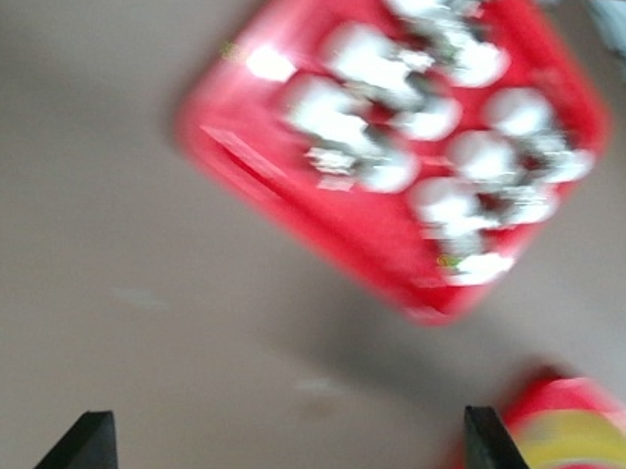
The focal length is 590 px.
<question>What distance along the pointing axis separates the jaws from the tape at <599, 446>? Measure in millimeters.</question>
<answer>About 276 millimeters</answer>
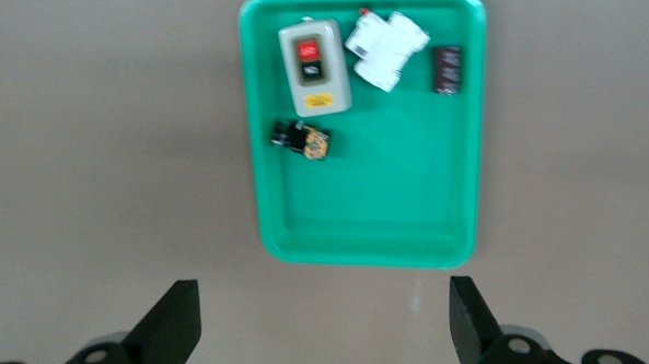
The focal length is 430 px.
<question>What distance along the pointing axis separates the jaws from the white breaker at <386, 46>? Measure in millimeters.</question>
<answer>About 290 millimeters</answer>
